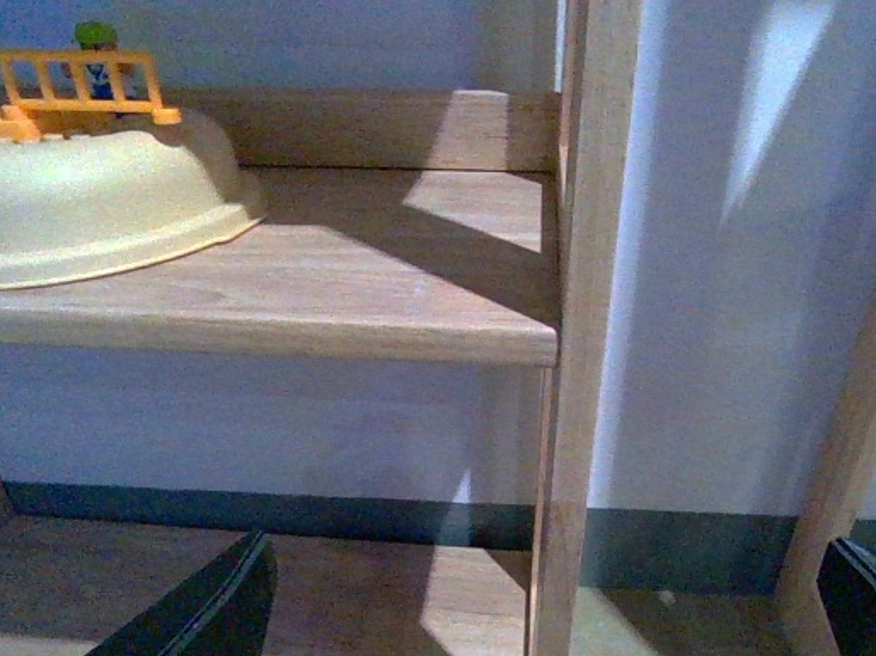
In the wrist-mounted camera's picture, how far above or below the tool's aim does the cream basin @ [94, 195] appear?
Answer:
up: 0.005 m
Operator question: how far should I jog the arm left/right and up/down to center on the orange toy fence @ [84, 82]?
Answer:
left: 0.206 m and up: 0.047 m
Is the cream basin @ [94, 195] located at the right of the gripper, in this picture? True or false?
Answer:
false
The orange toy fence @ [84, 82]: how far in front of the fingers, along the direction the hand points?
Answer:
approx. 0.296 m
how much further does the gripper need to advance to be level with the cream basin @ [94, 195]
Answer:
approx. 0.234 m
